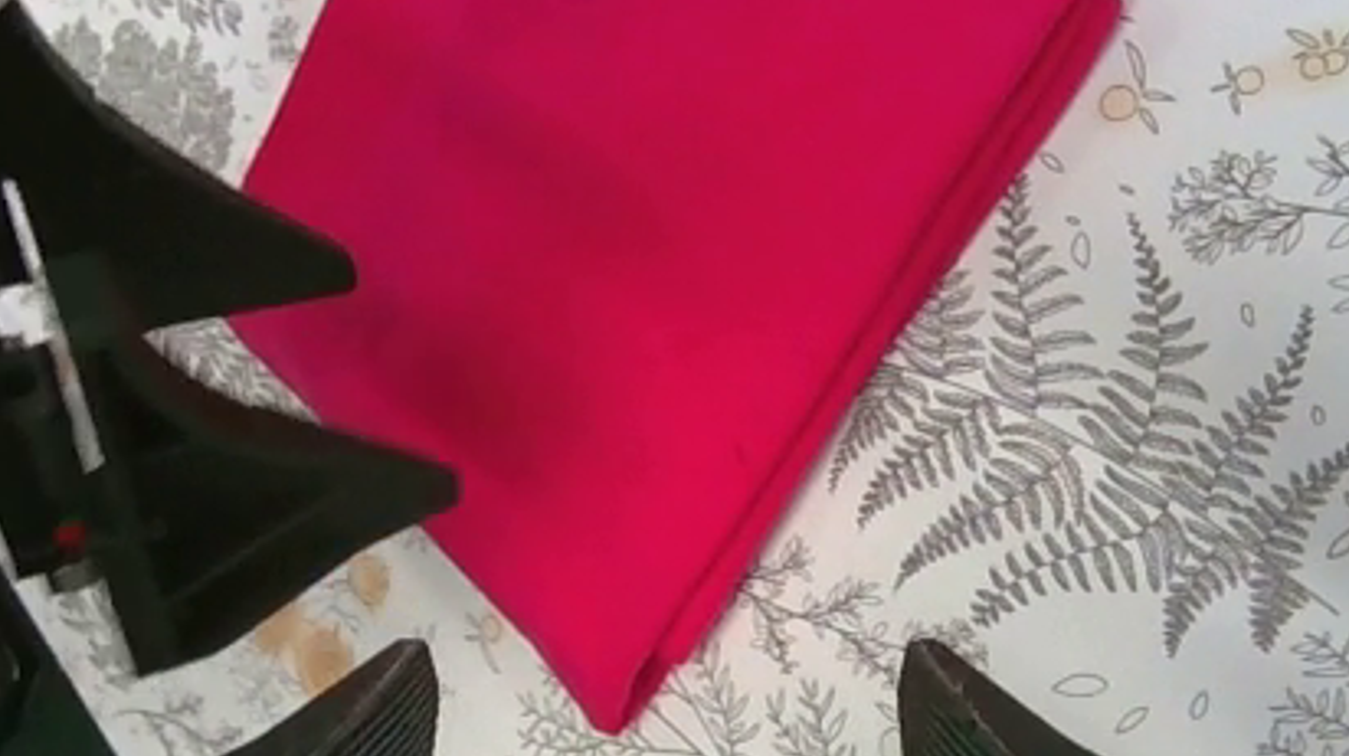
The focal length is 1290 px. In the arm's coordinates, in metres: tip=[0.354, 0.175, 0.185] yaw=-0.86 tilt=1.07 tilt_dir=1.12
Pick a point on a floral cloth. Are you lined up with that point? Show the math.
Floral cloth: at (1298, 436)
Going straight down, the gripper lands at: (1118, 626)
Gap right in the image ≈ 0.039 m
Gap up in the image ≈ 0.040 m
Image right, in the arm's axes = (cos(yaw), sin(yaw)) = (cos(-0.86), sin(-0.86)) = (0.652, -0.758)
Image up, in the arm's axes = (-sin(yaw), cos(yaw)) = (0.758, 0.652)
Move = gap right × image right + gap up × image up = 0.039 × (0.652, -0.758) + 0.040 × (0.758, 0.652) = (0.056, -0.003) m
Target = tip + move = (0.354, 0.175) + (0.056, -0.003) = (0.410, 0.172) m
Length of the move = √(0.056² + (-0.003)²) = 0.056 m
Lined up (within 0.02 m)? 0.056 ≥ 0.02, so no
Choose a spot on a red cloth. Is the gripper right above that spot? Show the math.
Red cloth: at (679, 76)
Going straight down, the gripper lands at: (1118, 626)
Gap right in the image ≈ -0.105 m
Gap up in the image ≈ 0.143 m
Image right, in the arm's axes = (cos(yaw), sin(yaw)) = (cos(-0.86), sin(-0.86)) = (0.652, -0.758)
Image up, in the arm's axes = (-sin(yaw), cos(yaw)) = (0.758, 0.652)
Move = gap right × image right + gap up × image up = -0.105 × (0.652, -0.758) + 0.143 × (0.758, 0.652) = (0.040, 0.173) m
Target = tip + move = (0.354, 0.175) + (0.040, 0.173) = (0.394, 0.348) m
Length of the move = √(0.040² + 0.173²) = 0.178 m
Lined up (within 0.02 m)? 0.178 ≥ 0.02, so no
